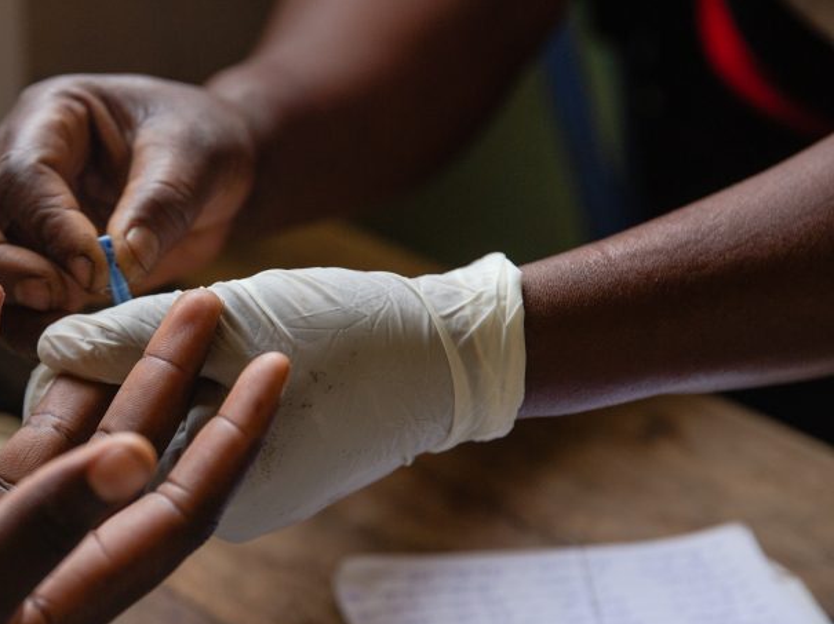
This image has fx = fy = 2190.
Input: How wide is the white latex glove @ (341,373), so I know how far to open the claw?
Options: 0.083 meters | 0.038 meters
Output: 0.083 meters
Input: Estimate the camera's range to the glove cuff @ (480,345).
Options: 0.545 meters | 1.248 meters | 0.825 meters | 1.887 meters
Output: 0.825 meters
